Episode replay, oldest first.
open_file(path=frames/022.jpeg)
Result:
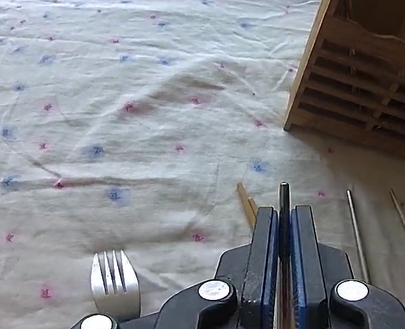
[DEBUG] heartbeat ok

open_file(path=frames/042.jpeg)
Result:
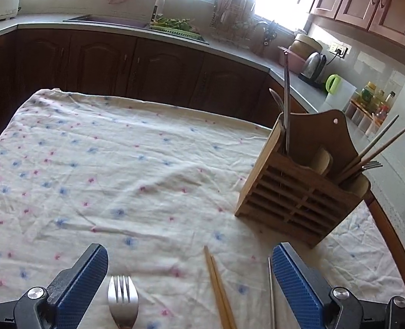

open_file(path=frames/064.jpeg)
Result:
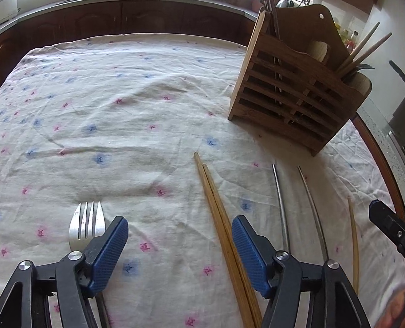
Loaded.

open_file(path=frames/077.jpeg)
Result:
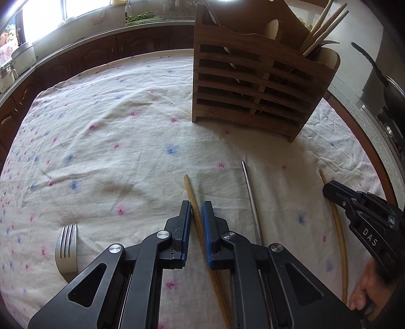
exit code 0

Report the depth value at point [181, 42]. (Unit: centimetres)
82 centimetres
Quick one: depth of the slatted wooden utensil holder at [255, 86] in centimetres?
13 centimetres
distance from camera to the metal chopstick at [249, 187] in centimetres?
14 centimetres
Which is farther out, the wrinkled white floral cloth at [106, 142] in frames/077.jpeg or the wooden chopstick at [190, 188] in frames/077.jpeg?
The wrinkled white floral cloth
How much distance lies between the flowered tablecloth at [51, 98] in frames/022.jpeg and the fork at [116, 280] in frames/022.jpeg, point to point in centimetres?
17 centimetres
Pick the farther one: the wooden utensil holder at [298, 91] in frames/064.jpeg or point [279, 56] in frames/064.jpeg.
The wooden utensil holder at [298, 91] in frames/064.jpeg
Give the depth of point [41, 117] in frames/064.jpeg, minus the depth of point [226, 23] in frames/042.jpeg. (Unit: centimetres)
-117 centimetres
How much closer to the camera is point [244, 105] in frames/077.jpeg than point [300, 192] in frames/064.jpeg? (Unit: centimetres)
4 centimetres
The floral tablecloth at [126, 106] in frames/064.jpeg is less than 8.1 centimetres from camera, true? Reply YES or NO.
NO
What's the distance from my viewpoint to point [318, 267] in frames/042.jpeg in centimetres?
30 centimetres
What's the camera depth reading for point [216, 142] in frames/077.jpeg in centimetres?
17 centimetres
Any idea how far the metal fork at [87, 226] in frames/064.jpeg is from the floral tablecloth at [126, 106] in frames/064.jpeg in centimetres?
14 centimetres
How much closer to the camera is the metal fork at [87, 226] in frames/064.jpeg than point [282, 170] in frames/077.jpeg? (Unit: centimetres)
4 centimetres
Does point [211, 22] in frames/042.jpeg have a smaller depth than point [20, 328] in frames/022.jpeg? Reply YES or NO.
NO
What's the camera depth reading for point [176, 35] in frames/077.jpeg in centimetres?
78 centimetres
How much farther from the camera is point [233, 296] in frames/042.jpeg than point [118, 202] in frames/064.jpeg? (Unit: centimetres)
9 centimetres
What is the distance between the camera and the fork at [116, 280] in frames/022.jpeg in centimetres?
22 centimetres
